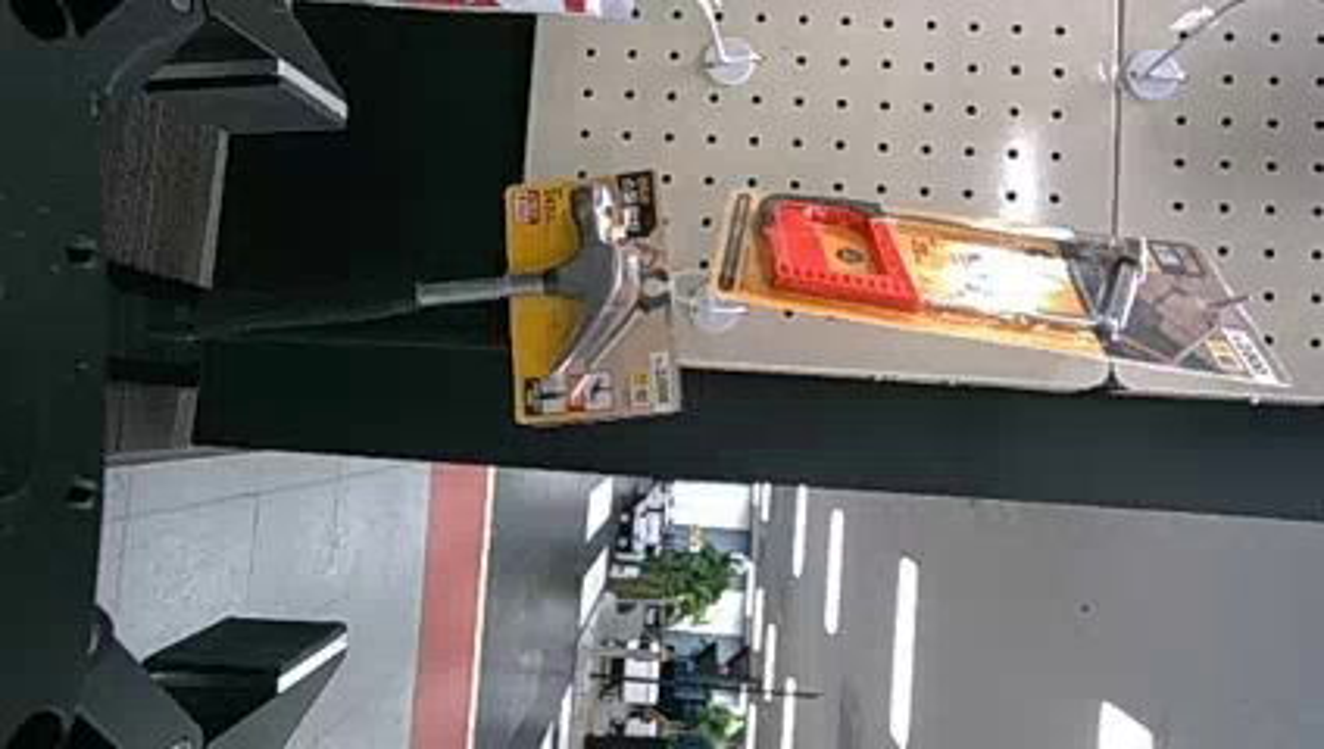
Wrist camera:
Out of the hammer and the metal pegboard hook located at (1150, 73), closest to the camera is the hammer.
